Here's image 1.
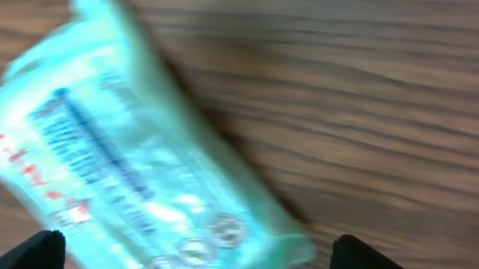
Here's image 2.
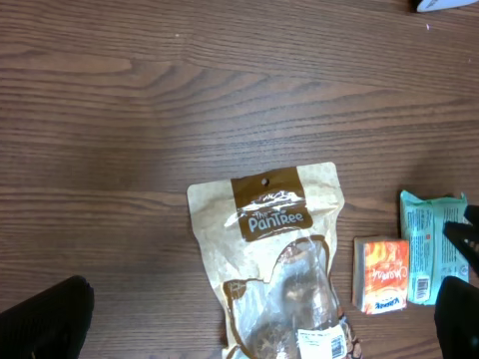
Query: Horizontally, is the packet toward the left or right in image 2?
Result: Right.
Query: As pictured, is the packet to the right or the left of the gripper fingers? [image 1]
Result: Left.
